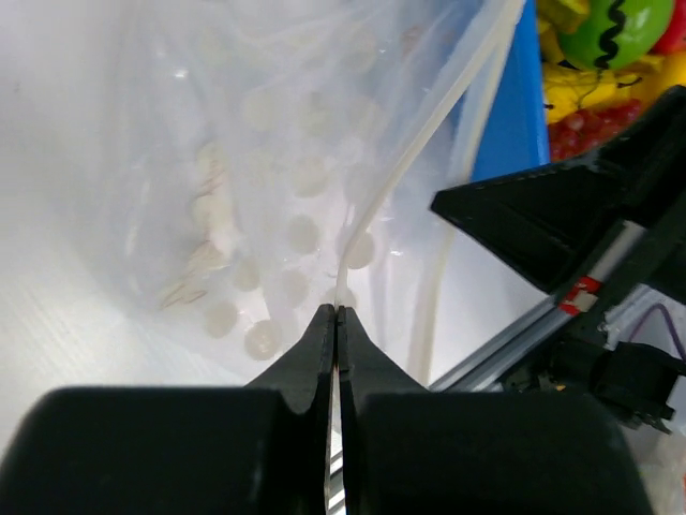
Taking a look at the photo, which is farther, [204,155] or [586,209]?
[204,155]

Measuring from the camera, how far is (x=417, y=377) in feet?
1.49

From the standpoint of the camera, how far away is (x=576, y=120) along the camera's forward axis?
1.384 ft

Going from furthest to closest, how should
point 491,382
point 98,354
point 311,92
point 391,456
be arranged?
point 491,382 → point 311,92 → point 98,354 → point 391,456

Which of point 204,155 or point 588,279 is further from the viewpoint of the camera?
point 204,155

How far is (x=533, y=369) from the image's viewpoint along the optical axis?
53.1 centimetres

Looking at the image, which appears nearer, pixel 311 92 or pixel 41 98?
pixel 41 98

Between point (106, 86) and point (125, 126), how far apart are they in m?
0.03

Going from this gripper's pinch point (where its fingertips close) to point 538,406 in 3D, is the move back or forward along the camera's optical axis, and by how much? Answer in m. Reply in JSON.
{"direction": "back", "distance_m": 0.116}

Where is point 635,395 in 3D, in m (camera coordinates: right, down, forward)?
(0.303, 0.140, 0.431)

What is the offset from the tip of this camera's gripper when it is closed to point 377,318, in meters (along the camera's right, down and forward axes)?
(0.035, 0.038, 0.271)

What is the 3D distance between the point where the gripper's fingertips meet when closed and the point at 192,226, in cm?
21.8

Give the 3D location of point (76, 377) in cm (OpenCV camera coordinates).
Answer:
(-19.8, 8.6, 30.6)

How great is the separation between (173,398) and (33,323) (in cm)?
32.8

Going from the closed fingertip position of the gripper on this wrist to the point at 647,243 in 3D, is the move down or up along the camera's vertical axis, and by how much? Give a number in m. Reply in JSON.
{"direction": "up", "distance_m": 0.027}

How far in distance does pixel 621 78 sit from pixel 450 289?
0.27 metres

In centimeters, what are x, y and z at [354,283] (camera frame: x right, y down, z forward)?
(0.9, 2.1, 40.2)

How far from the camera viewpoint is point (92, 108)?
286 mm

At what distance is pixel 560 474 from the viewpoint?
3.0cm

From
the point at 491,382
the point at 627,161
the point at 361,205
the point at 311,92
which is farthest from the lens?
the point at 491,382

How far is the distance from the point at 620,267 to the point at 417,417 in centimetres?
17.9

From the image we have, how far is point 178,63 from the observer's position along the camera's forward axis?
0.31 m

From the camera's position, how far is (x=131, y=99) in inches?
11.64

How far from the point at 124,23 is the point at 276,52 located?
0.358 feet

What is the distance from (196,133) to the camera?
0.32m

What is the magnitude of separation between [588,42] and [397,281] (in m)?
0.26

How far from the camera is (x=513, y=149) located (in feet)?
1.12
